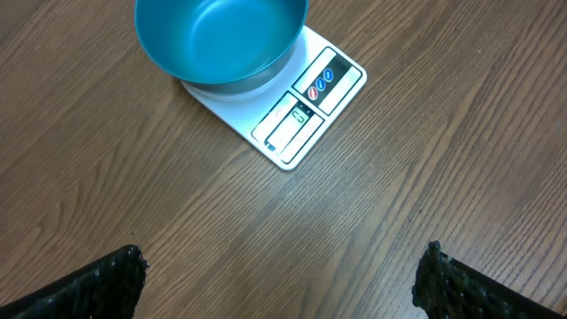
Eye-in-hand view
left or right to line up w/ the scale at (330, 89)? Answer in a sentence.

To center on the scale at (330, 89), the arm must translate right.

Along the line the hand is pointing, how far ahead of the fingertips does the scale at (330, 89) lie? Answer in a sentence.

In the pointing direction, the distance still to close between the jaws and the scale at (330, 89) is 10.4 in.

